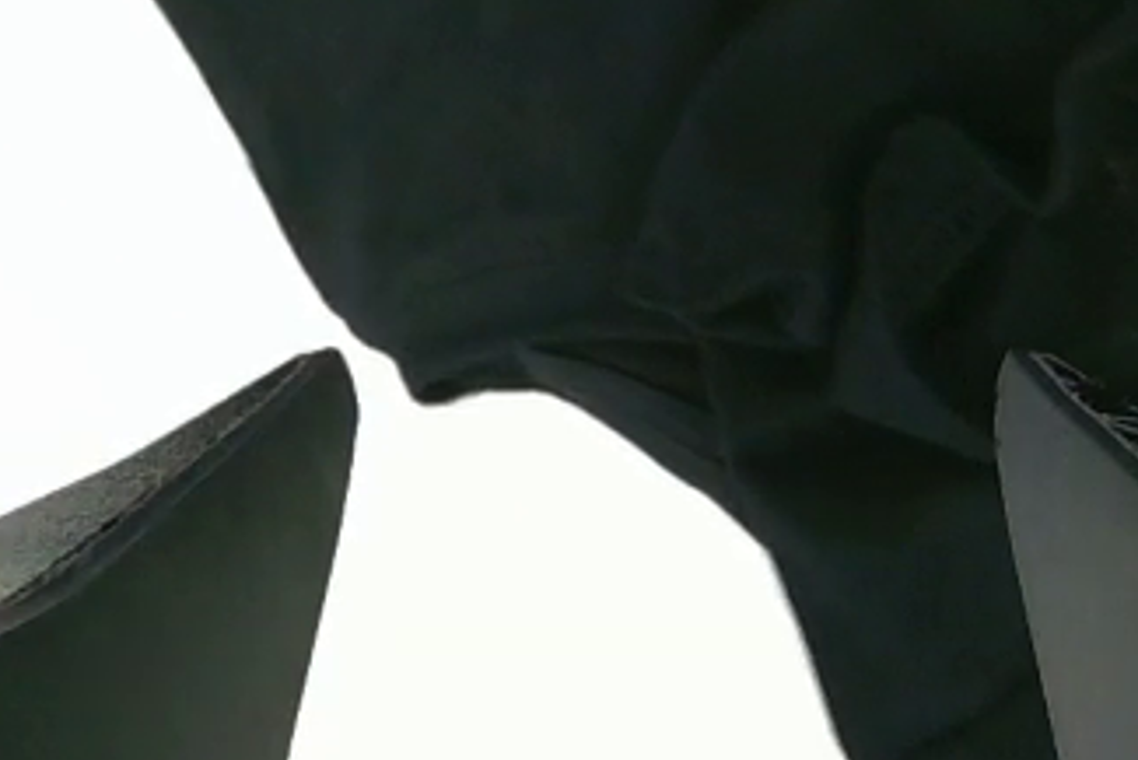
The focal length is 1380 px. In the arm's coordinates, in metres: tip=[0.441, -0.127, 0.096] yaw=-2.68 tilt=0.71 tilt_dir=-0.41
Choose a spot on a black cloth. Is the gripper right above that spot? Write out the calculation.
Black cloth: pixel (656, 22)
Where the gripper would land: (891, 201)
Offset right in the picture ≈ -0.045 m
Offset up in the picture ≈ 0.021 m
Picture right, in the arm's axes = (cos(yaw), sin(yaw)) = (cos(-2.68), sin(-2.68)) = (-0.895, -0.445)
Picture up, in the arm's axes = (-sin(yaw), cos(yaw)) = (0.445, -0.895)
Move = offset right × picture right + offset up × picture up = -0.045 × (-0.895, -0.445) + 0.021 × (0.445, -0.895) = (0.050, 0.001) m
New position = tip + move = (0.441, -0.127) + (0.050, 0.001) = (0.491, -0.126) m
Distance to move = √(0.050² + 0.001²) = 0.050 m
Lined up (within 0.02 m)? 0.050 ≥ 0.02, so no
